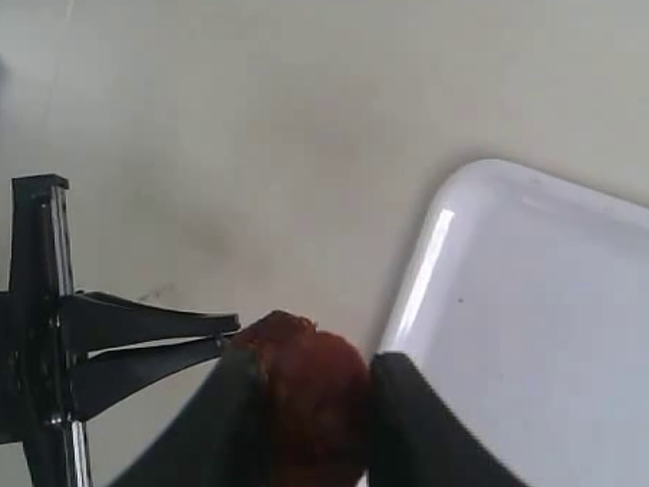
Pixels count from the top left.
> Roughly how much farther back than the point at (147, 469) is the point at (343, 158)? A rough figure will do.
298 millimeters behind.
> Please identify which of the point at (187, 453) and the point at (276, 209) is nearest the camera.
The point at (187, 453).
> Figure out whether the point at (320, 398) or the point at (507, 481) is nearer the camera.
The point at (507, 481) is closest.
